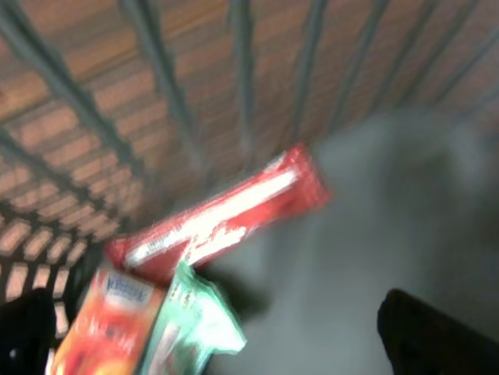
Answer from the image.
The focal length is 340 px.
1. closest to fingertips? the thin orange snack bar near (100,350) / the red packet near (285,192)
A) the thin orange snack bar
B) the red packet
A
